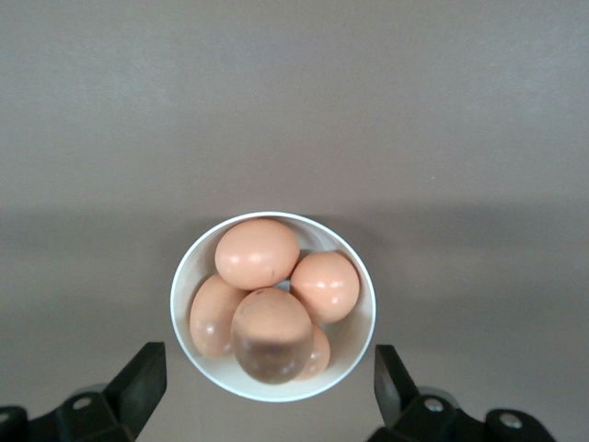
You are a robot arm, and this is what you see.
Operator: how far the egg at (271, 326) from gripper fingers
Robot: Roughly 1.7 centimetres.
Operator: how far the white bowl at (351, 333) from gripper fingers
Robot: Roughly 7.1 centimetres.
